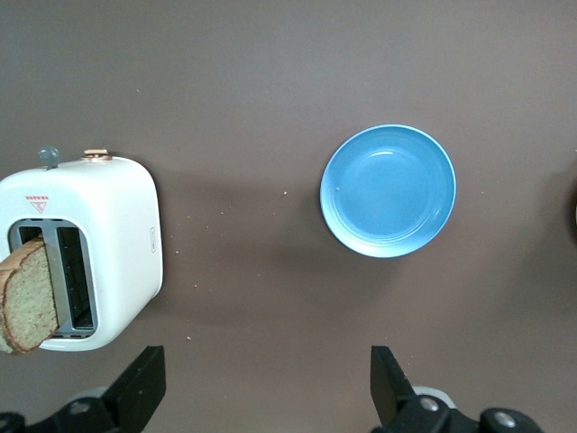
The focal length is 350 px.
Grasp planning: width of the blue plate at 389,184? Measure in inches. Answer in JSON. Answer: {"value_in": 8}
